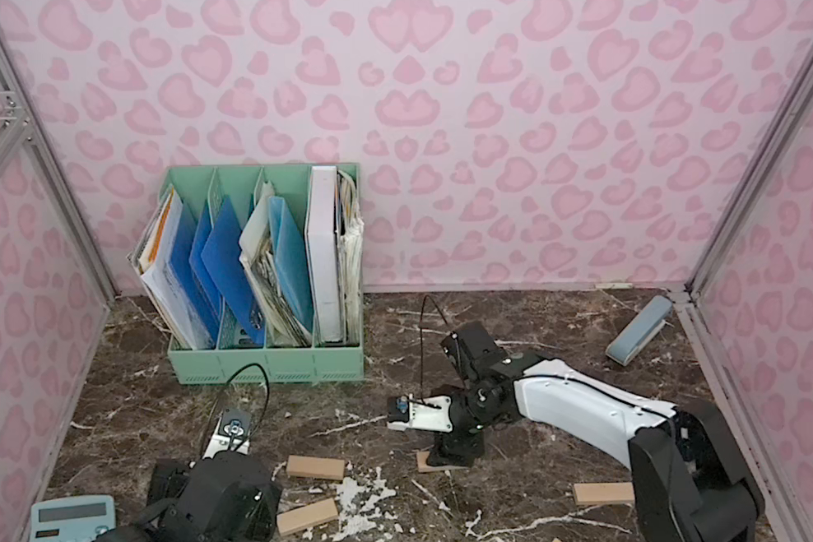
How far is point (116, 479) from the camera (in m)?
0.98
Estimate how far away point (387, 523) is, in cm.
92.7
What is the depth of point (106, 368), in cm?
112.5
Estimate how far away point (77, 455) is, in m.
1.01
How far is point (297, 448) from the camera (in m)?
1.01
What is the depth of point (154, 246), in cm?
94.0
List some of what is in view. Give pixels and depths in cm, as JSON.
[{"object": "wooden block", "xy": [322, 468], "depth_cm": 98.6}, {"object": "blue folders in organizer", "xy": [213, 271], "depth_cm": 100.8}, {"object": "white folder in organizer", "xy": [323, 247], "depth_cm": 96.1}, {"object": "green file organizer", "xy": [246, 273], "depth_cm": 97.3}]
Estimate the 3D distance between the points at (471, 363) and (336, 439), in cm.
32.7
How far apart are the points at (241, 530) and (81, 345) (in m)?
0.80
